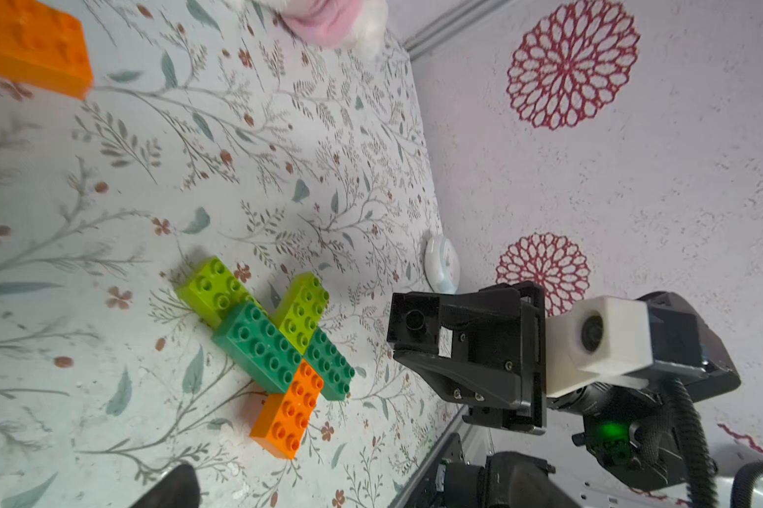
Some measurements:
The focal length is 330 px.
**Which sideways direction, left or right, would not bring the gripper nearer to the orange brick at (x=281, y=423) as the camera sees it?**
Right

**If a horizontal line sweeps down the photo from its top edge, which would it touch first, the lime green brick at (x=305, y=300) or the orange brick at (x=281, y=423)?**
The lime green brick

